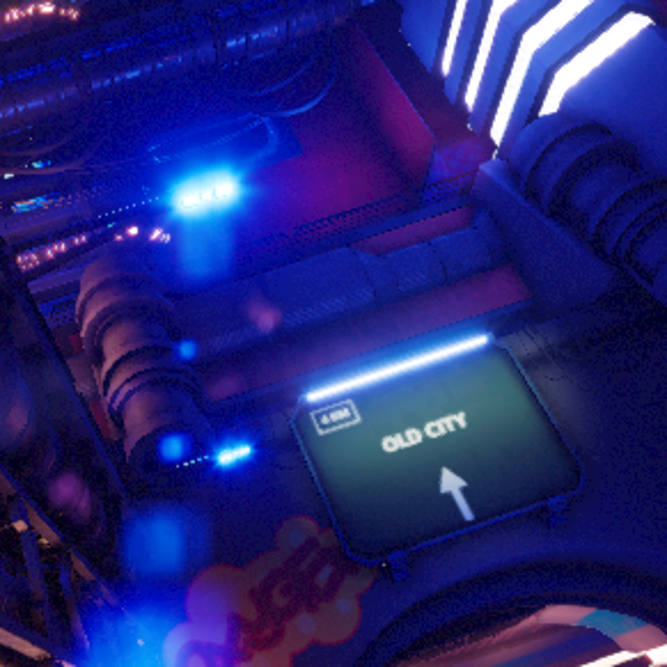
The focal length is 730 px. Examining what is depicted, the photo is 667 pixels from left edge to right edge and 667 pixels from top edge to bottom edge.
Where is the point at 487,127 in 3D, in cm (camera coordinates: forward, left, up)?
(3833, -679, 969)

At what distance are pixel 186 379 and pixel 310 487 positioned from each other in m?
5.47

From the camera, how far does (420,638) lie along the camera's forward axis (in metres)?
25.8

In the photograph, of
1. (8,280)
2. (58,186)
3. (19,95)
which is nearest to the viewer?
(8,280)

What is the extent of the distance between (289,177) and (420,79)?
337 inches

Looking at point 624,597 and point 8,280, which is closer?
point 8,280

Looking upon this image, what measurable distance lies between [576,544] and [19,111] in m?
34.7

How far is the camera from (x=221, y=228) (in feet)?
138

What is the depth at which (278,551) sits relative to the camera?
22310 millimetres

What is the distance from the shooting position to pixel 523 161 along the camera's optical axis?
2920 cm

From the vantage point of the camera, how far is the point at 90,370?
26.6 meters

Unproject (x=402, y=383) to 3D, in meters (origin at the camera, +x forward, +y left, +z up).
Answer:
(25.01, -2.01, -1.73)

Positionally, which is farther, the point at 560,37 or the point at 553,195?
the point at 560,37

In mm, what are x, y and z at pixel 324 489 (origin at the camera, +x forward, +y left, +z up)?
(22842, 439, -4873)

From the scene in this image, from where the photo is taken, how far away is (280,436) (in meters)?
24.0

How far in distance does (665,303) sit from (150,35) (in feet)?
99.4

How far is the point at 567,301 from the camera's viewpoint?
93.8 feet

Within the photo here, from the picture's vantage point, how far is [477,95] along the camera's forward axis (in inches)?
1487

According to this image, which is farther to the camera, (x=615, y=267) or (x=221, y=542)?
(x=615, y=267)

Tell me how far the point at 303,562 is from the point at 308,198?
85.2 ft

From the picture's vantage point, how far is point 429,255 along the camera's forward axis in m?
30.5

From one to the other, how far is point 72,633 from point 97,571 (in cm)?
333

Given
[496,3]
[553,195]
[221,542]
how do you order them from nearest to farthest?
1. [221,542]
2. [553,195]
3. [496,3]
